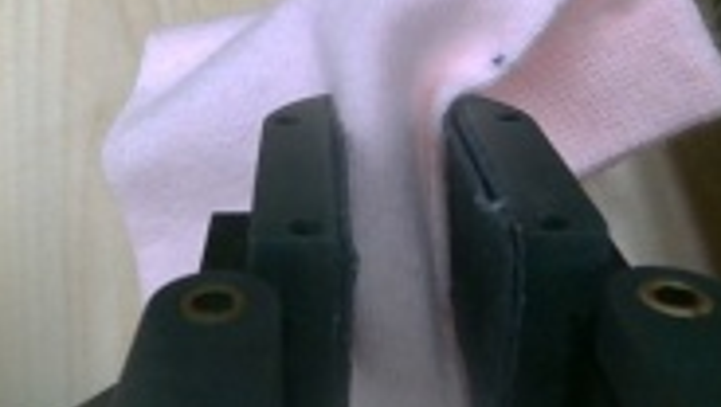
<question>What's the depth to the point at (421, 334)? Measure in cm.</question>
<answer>9.8 cm</answer>
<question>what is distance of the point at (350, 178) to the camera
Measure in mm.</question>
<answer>101 mm</answer>
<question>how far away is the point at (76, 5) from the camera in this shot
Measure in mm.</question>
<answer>177 mm</answer>
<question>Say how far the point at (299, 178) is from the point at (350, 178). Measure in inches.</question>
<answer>0.6 in</answer>
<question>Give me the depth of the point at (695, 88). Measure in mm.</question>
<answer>119 mm</answer>
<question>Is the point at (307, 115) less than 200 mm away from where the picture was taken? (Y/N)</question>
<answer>Y</answer>
